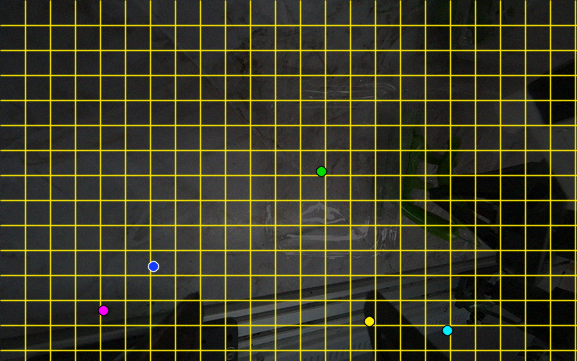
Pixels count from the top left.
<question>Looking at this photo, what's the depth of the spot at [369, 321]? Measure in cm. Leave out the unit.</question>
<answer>8.9</answer>
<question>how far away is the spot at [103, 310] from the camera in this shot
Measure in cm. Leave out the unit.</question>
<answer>20.3</answer>
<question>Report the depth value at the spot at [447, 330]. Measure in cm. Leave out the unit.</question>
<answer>40.9</answer>
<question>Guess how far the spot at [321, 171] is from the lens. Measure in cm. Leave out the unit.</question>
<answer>24.0</answer>
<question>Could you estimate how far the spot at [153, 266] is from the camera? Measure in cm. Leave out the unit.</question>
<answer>20.8</answer>
